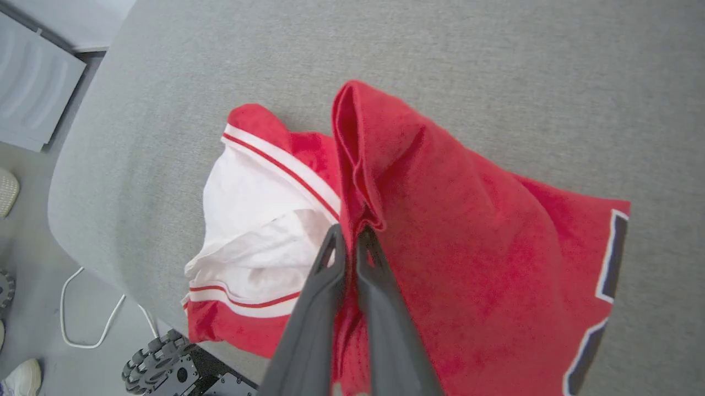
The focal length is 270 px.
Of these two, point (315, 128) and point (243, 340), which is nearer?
point (243, 340)

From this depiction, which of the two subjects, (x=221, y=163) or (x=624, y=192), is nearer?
(x=624, y=192)

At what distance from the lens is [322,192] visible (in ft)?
0.606

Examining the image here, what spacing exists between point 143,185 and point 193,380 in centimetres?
38.3

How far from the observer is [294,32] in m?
0.267

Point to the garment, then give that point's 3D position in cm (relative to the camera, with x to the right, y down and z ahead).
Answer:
(468, 231), at (5.7, 1.7, 13.1)

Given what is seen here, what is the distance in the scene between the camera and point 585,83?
0.171 metres

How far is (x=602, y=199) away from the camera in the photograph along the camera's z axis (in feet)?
0.489

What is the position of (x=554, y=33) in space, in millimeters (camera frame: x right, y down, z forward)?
(146, -117, 187)

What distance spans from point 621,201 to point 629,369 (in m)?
0.092

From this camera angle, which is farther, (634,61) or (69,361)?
(69,361)

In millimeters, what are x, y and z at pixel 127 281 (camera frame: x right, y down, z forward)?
(-240, 91, 286)

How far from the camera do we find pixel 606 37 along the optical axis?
0.176m

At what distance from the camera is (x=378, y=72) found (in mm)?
221

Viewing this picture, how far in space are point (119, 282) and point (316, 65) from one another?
1.020 ft

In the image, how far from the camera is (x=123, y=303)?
79.3cm

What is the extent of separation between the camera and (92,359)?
791 millimetres

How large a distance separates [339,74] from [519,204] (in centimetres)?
17.3
